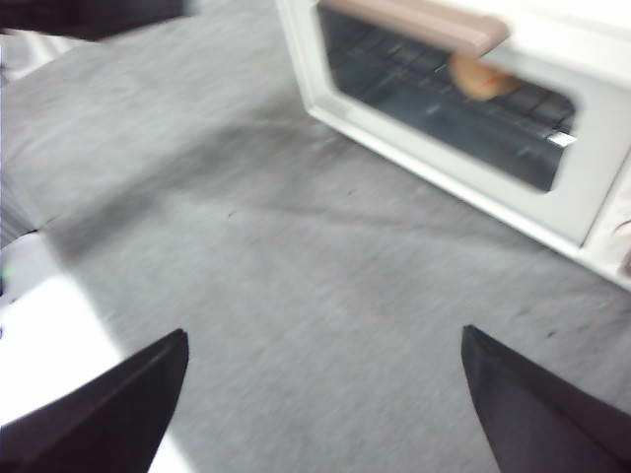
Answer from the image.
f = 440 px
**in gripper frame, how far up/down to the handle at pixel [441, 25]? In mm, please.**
Up: 91 millimetres.

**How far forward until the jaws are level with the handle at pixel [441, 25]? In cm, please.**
Approximately 17.2 centimetres.

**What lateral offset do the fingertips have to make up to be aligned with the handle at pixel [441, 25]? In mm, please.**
Right: 65 millimetres.

